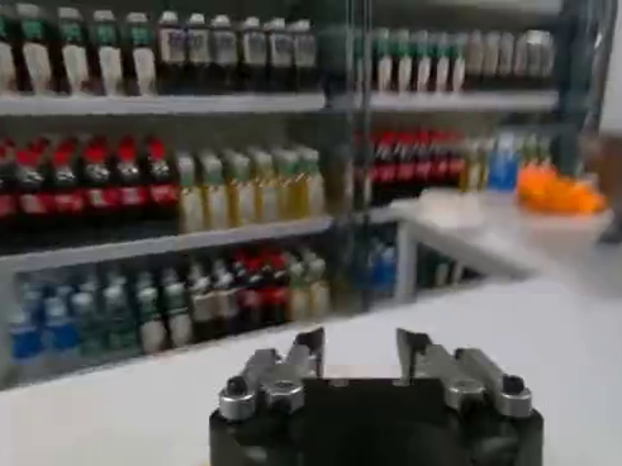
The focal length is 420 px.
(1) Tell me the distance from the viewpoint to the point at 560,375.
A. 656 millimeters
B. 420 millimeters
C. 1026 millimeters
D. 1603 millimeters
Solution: B
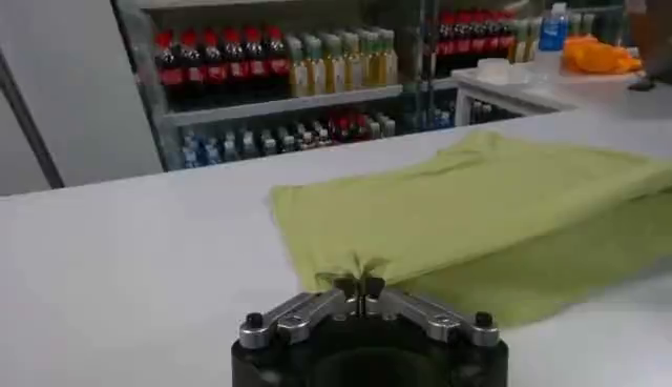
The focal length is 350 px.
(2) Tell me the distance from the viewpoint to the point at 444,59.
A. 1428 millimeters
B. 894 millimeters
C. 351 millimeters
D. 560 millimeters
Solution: A
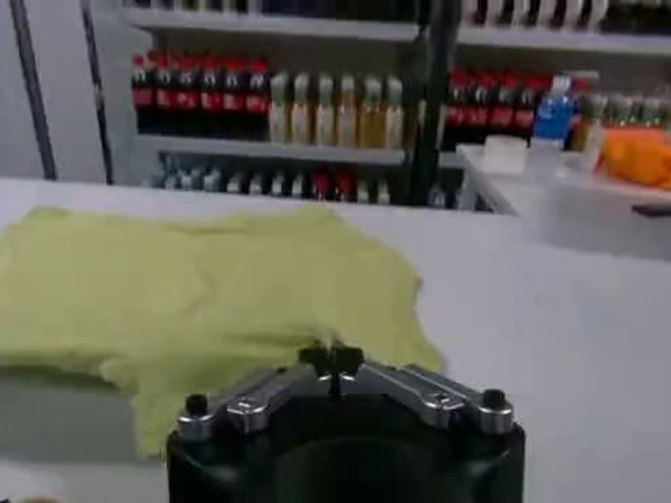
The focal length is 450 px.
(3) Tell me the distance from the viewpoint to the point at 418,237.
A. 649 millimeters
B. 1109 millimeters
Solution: A
